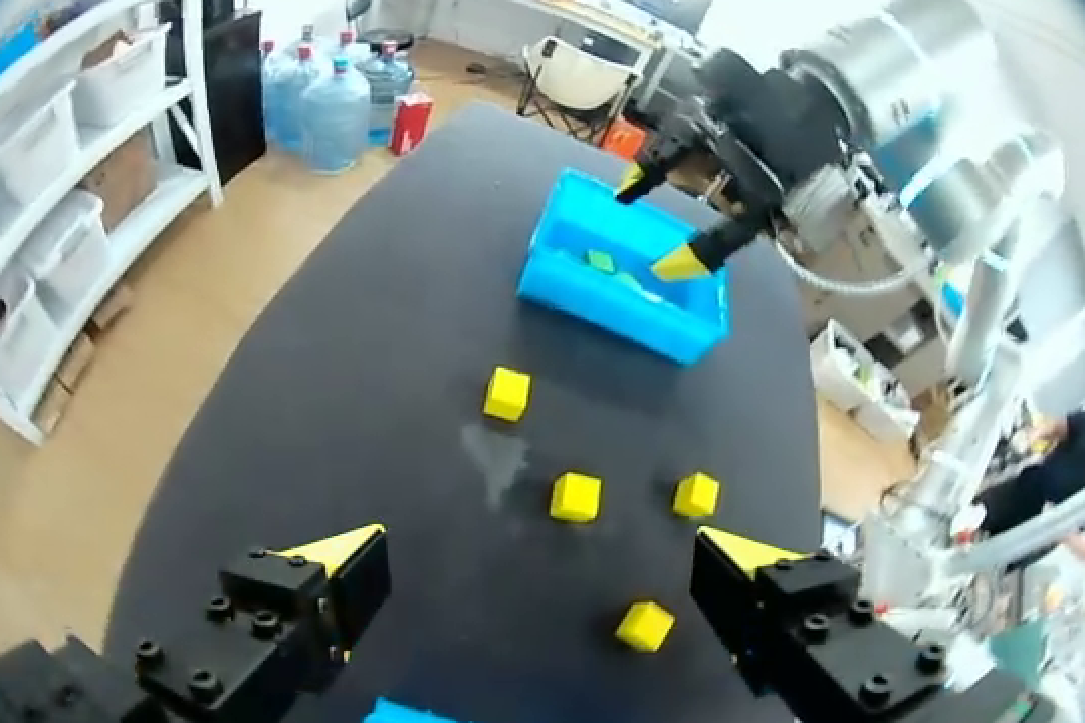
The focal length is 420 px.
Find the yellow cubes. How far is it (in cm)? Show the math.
Pixel: (575, 495)
Opposite edges: (575, 472), (575, 523)
Size in the image = 523 - 472 = 51 px
Physical size ≈ 4.2 cm
Depth = focal length * physical size / size in the image = 420 * 4.2 / 51 = 34.6 cm
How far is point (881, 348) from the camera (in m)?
1.826
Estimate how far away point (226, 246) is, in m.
1.082
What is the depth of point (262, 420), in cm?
29.6
